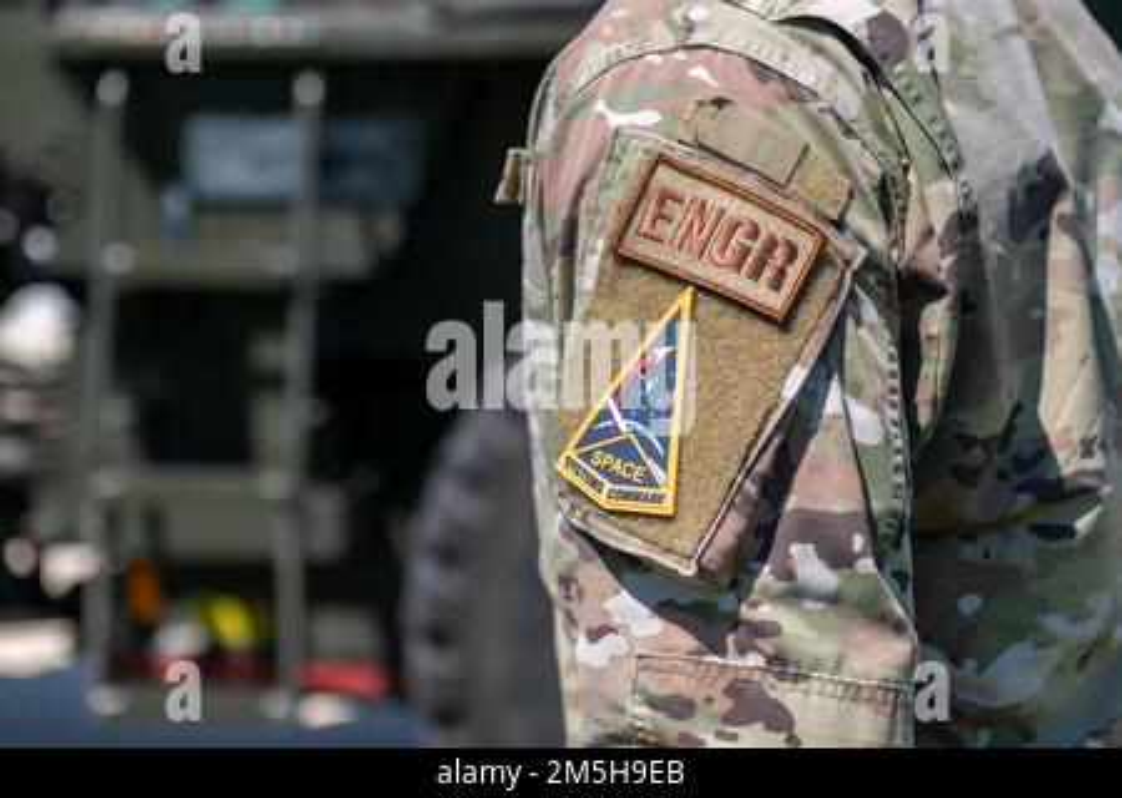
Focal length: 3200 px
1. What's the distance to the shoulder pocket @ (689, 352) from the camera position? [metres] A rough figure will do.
1.17
